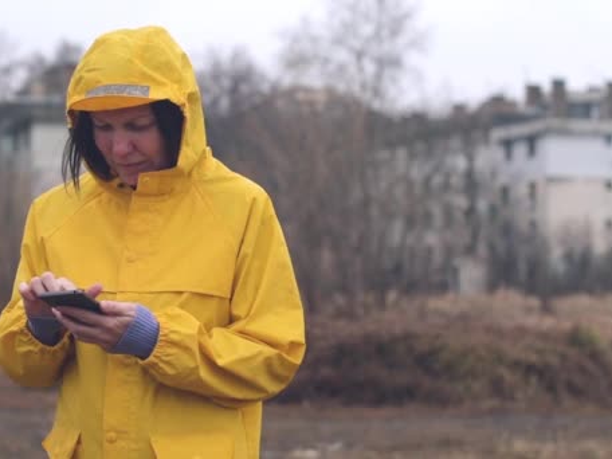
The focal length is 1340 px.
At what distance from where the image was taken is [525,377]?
616 inches

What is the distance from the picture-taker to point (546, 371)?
1556 centimetres

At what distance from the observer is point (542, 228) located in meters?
56.5

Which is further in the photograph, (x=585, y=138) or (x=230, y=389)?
(x=585, y=138)

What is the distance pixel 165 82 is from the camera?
10.1 feet

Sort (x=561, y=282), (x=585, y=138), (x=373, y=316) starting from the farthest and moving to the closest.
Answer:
(x=585, y=138)
(x=561, y=282)
(x=373, y=316)

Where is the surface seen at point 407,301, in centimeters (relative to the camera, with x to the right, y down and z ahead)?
(173, 122, 2281)

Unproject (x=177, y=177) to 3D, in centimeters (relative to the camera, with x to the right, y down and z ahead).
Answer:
(-30, -12, 310)

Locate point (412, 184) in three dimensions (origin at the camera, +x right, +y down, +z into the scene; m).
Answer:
(2.39, -1.01, 29.98)

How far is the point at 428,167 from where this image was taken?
36.7 m

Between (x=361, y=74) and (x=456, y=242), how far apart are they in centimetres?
561

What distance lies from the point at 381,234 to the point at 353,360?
9.71 metres

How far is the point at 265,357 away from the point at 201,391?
0.16 meters

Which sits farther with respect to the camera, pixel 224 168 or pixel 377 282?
pixel 377 282

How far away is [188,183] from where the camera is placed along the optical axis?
3.13 m

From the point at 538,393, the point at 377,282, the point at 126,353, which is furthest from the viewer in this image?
the point at 377,282

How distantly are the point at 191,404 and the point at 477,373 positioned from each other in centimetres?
1290

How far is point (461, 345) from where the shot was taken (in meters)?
15.8

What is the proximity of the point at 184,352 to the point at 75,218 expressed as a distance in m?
0.50

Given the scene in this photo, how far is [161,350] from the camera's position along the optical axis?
2885 millimetres

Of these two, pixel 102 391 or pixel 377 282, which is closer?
pixel 102 391

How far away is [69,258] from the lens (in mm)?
3143

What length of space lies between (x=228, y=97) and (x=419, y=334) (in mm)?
34491
